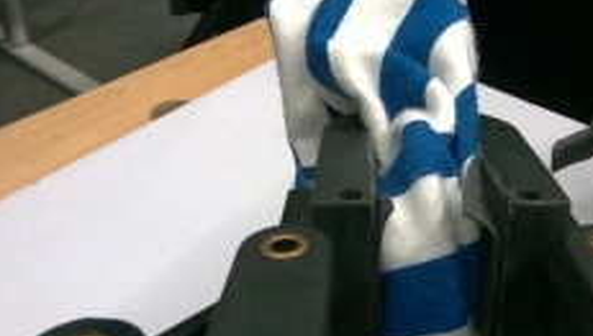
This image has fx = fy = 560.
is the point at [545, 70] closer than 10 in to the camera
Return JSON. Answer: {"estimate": false}
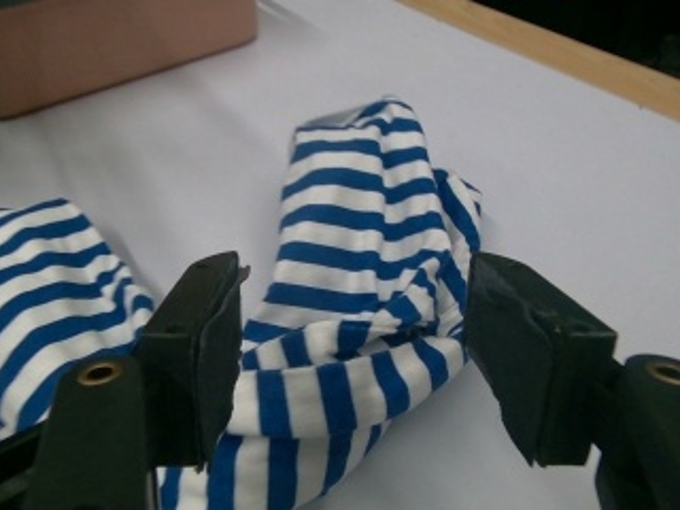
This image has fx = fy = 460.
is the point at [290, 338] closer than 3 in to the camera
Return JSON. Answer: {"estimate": false}
